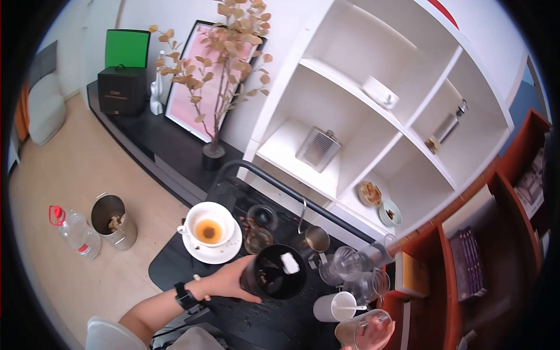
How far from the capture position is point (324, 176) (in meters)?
0.740

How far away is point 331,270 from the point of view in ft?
1.483

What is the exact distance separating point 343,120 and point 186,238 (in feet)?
3.176

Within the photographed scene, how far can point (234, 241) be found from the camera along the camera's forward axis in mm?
407

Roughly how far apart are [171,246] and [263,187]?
2.076 ft

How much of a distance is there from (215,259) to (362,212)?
1.901 feet

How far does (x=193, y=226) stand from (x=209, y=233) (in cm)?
4.4

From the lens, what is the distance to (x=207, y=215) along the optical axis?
0.386 meters

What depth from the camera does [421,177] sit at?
0.912 m

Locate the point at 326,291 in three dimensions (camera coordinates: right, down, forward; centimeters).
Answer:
(11.7, 32.3, 40.7)

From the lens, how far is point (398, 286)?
508 millimetres

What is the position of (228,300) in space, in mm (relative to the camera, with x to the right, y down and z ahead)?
(-126, 287, 320)

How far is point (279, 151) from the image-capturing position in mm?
784

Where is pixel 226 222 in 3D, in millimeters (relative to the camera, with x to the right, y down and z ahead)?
(-129, 109, 384)

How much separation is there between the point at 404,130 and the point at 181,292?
0.656m

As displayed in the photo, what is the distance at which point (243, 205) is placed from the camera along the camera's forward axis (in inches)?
19.90

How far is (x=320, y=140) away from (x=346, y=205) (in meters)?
0.277

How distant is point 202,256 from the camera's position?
0.346m
